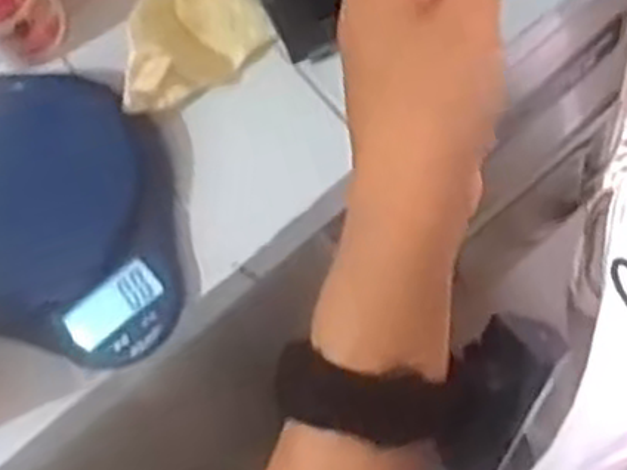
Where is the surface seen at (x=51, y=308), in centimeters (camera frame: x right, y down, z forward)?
(-13.3, 3.6, 57.4)

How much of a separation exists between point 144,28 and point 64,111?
63mm

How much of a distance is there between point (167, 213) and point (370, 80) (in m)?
0.247

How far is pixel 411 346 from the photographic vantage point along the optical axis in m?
0.363

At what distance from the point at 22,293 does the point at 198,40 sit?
167mm

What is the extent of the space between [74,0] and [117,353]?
236 millimetres

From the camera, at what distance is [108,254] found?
58.1 cm

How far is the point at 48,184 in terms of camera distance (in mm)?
587

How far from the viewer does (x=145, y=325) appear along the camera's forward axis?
1.876 ft

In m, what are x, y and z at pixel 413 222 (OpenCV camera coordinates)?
(0.036, -0.005, 0.358)

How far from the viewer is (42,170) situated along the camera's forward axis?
23.17 inches

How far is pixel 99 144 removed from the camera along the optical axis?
59.0cm

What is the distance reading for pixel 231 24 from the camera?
0.604m

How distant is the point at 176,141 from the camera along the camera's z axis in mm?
596

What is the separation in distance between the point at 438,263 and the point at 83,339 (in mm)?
260

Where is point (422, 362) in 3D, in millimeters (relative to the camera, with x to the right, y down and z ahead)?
(41, 47, 366)

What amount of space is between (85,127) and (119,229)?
0.061 metres

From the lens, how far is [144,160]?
0.591 metres
